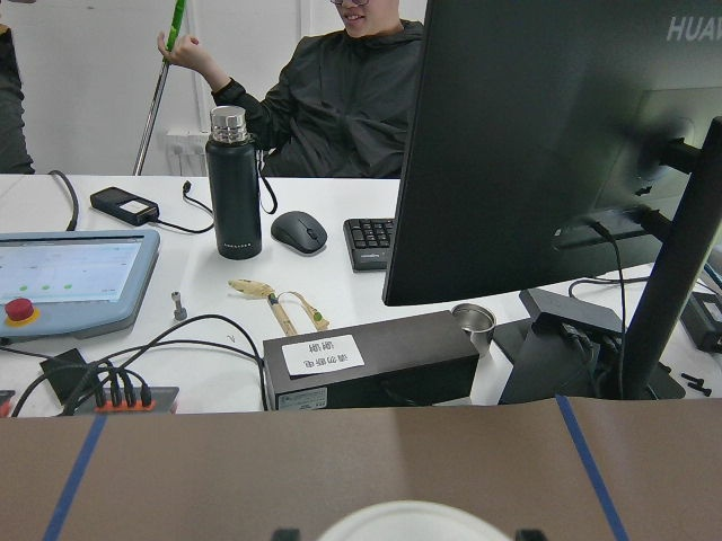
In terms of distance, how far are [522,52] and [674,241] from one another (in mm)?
244

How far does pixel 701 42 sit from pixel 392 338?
401 mm

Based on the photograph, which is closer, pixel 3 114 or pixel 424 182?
pixel 424 182

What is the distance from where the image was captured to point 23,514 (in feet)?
1.185

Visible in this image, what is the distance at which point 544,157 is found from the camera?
1.509 ft

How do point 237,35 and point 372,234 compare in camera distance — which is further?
point 237,35

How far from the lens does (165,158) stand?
2251mm

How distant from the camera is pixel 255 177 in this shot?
2.501 ft

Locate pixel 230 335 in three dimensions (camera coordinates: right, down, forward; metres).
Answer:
(-0.170, 0.086, 0.674)

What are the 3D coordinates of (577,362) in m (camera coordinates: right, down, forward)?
(0.251, 0.110, 0.610)

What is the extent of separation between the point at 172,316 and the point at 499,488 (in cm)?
48.0

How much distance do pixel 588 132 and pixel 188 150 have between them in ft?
6.706

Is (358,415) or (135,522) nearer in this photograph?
(135,522)

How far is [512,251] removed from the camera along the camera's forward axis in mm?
524

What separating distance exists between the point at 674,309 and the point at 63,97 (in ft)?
7.466

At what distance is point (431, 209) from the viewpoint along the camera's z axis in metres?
0.459

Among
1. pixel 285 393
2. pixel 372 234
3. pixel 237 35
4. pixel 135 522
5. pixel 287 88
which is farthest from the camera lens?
pixel 237 35

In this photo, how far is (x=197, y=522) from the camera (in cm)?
36.4

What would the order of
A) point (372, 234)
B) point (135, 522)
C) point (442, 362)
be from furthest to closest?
point (372, 234) → point (442, 362) → point (135, 522)

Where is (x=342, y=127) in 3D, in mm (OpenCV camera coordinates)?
(-49, -343, 1268)

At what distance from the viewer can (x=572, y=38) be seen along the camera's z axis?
0.400 meters

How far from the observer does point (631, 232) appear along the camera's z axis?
1.868 ft

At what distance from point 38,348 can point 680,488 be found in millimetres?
683
